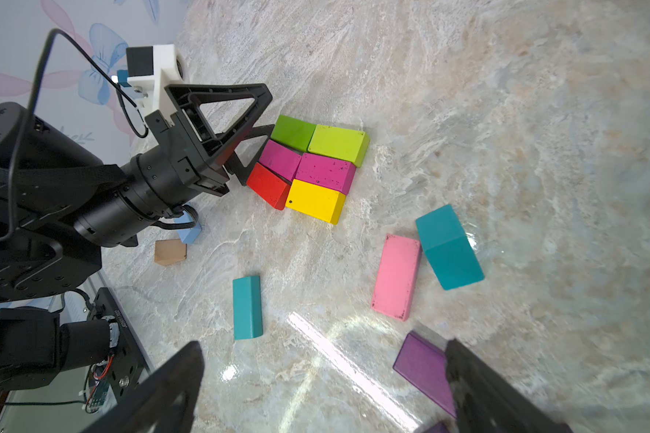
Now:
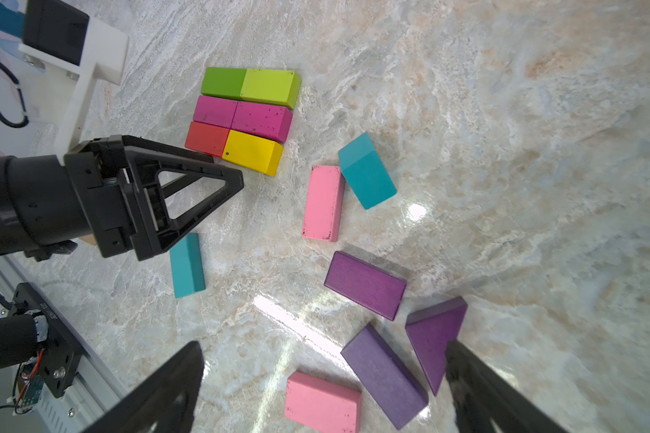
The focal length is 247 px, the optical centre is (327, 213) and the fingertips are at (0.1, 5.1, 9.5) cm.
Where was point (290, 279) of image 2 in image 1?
[352, 347]
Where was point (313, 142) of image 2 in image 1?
[387, 205]
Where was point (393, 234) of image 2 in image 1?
[477, 325]
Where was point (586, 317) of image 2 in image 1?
out of view
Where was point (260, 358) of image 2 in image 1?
[313, 424]
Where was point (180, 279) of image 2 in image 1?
[240, 319]
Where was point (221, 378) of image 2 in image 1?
[271, 432]
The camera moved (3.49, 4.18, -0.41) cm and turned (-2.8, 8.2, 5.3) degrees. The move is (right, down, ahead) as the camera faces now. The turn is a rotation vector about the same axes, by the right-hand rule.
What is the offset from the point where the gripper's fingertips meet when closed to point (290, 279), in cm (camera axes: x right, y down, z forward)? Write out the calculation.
In image 1: (352, 347)
Lens distortion: small, but non-square pixels can throw off triangulation
Depth by eye ≈ 23.1 cm
Right of the camera ≈ -3.5 cm
Down from the camera ≈ 5.7 cm
From the fingertips = (right, down, depth) − fingertips = (-3.5, 5.7, 23.1) − (0.1, 5.1, 9.5) = (-3.6, 0.6, 13.6) cm
If I closed now, would that point be between the fingertips? no
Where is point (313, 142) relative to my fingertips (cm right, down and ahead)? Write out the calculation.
In image 1: (387, 205)
Lens distortion: small, but non-square pixels can throw off triangulation
Depth by eye ≈ 23.8 cm
Right of the camera ≈ -1.4 cm
Down from the camera ≈ -6.4 cm
From the fingertips = (right, down, depth) − fingertips = (-1.4, -6.4, 23.8) − (0.1, 5.1, 9.5) = (-1.5, -11.5, 14.3) cm
If I closed now, would that point be between the fingertips? no
